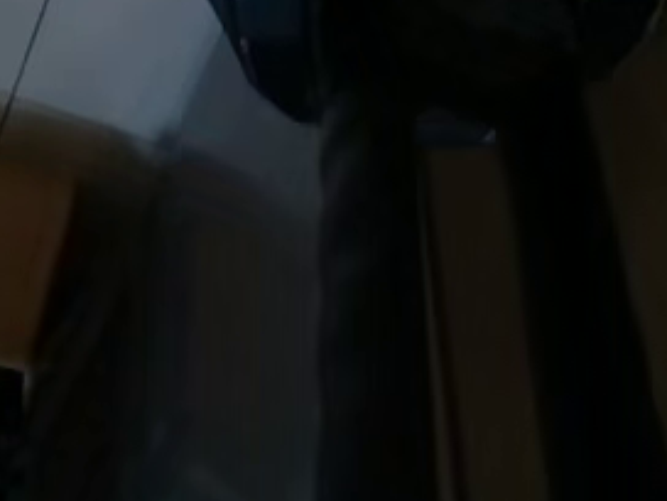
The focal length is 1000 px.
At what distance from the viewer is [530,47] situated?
7.8cm

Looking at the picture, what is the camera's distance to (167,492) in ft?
2.813

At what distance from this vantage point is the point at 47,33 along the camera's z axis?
1.056 meters

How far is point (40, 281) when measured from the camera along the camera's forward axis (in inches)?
42.49

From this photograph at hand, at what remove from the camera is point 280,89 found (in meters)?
0.084

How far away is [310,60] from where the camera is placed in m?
0.081

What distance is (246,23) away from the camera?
3.05 inches
